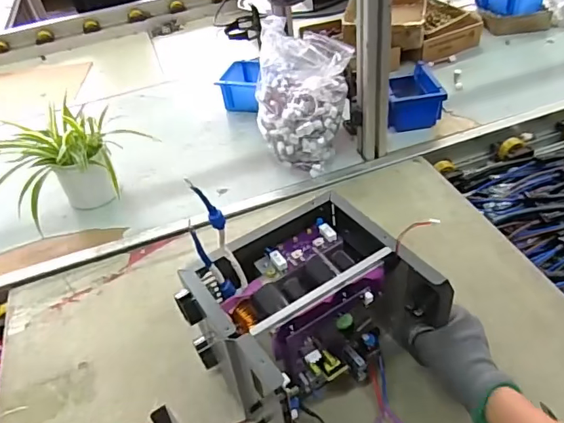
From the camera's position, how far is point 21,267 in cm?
75.9

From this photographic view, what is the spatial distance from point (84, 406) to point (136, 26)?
51.02 inches

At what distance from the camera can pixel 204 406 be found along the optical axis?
22.36 inches

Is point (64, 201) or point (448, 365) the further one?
point (64, 201)

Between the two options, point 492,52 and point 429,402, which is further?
point 492,52

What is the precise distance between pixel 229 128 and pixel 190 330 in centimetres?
47.4

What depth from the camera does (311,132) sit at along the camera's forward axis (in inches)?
30.86

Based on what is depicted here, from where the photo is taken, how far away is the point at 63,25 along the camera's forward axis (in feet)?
5.025

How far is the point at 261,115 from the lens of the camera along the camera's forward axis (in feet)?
2.764

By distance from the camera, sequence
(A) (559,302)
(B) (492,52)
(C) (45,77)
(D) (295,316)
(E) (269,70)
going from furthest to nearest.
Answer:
(C) (45,77) > (B) (492,52) > (E) (269,70) > (A) (559,302) > (D) (295,316)

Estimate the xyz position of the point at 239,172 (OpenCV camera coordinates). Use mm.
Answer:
(-77, -71, 876)

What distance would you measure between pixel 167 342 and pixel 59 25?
1.315 meters

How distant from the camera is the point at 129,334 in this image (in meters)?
0.652

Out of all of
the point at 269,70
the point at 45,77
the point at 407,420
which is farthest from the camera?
the point at 45,77

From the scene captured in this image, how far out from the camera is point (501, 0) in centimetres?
113.0

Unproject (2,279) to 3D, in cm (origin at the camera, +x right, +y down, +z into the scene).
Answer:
(-42.6, 10.3, 74.6)

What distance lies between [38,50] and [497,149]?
1391 mm

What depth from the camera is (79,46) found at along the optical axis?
1539mm

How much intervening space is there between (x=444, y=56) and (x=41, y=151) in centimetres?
84.2

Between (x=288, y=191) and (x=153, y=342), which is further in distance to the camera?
(x=288, y=191)

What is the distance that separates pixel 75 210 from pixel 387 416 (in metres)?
0.597

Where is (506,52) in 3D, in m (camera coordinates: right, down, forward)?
(0.496, -0.354, 1.061)

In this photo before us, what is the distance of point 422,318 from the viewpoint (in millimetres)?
507
